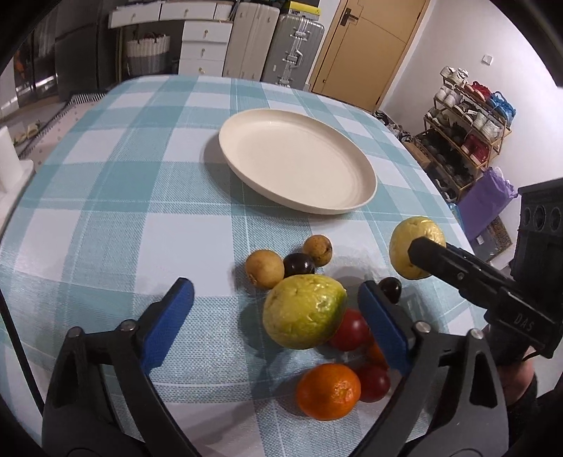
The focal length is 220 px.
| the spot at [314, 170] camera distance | 10.6 inches |
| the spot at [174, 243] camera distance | 6.4 inches |
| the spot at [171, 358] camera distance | 4.3 inches |
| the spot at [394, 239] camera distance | 5.8 inches |
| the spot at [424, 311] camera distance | 7.2 inches |
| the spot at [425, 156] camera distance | 54.9 inches |
